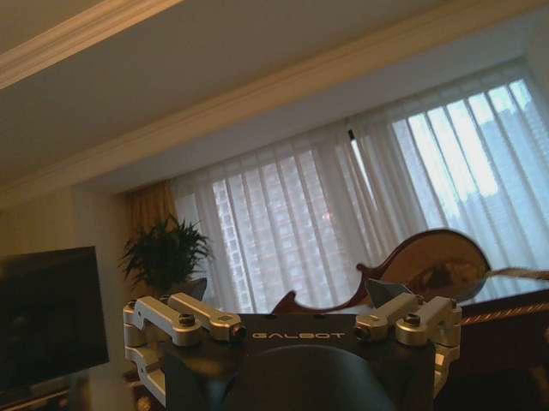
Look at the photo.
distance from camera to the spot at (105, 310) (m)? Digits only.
2.98
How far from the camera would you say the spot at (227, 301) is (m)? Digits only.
3.30
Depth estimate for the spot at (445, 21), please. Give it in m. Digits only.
2.20
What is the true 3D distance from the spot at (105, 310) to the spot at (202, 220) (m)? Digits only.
1.22
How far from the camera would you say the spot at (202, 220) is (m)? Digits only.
3.53
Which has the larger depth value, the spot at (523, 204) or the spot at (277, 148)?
spot at (277, 148)
